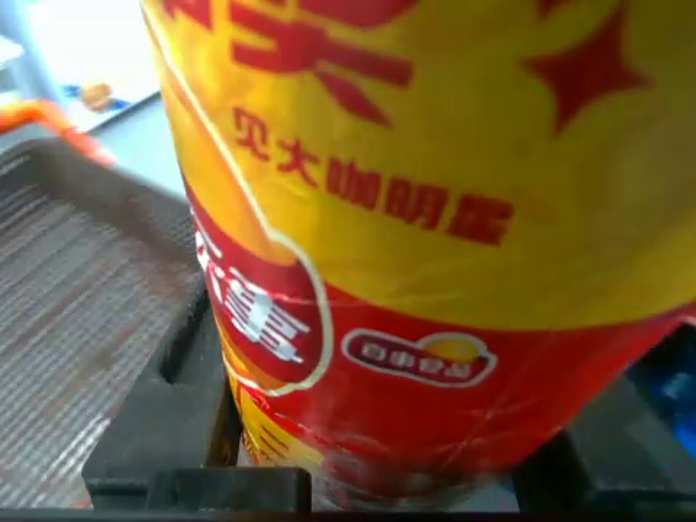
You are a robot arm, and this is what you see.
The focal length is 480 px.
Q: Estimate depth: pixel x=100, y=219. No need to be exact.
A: Maybe 57 cm.
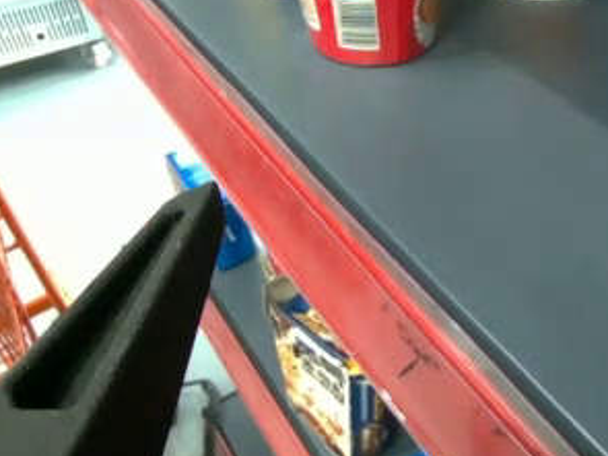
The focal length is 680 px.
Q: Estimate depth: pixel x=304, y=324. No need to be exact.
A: Maybe 53 cm.
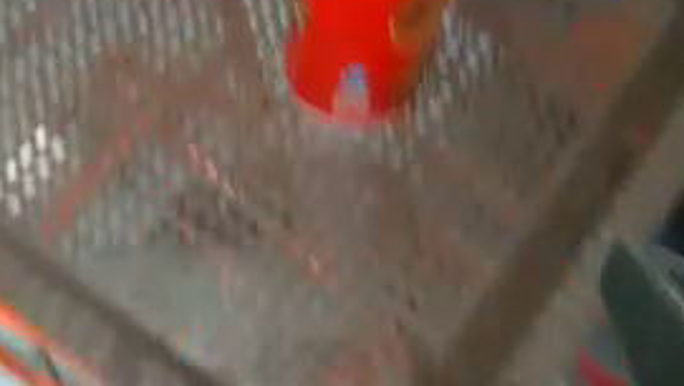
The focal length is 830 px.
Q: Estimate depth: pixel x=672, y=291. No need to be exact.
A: Maybe 12 cm.
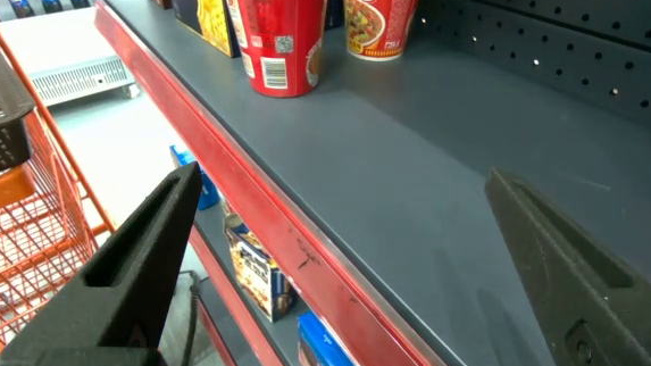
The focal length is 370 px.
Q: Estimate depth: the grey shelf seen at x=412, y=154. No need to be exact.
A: Maybe 31 cm.
